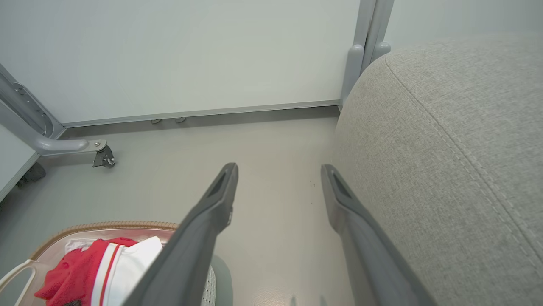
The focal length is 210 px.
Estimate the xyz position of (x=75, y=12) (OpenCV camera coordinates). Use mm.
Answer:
(-445, -320, 444)

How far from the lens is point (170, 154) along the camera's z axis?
64.2 centimetres

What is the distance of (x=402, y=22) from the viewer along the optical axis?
1.581 ft

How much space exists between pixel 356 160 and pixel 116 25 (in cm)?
60.0

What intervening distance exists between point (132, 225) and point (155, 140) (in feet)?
1.400

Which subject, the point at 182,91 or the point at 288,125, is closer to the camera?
the point at 182,91

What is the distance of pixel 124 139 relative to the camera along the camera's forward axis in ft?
2.332

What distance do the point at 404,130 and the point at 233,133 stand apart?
1.783 ft

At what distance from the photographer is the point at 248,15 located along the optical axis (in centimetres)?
46.7

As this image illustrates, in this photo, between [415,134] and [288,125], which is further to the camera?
[288,125]

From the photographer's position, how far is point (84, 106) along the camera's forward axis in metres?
0.628

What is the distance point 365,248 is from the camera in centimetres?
6.5

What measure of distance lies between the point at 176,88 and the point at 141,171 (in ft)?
0.864

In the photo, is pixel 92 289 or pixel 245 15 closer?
pixel 92 289

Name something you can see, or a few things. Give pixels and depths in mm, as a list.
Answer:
- seat (445,149): 169 mm

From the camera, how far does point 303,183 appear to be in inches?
21.00

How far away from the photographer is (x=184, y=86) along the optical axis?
59.0cm

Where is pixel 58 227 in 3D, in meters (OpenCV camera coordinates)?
(-0.544, 0.192, 0.505)
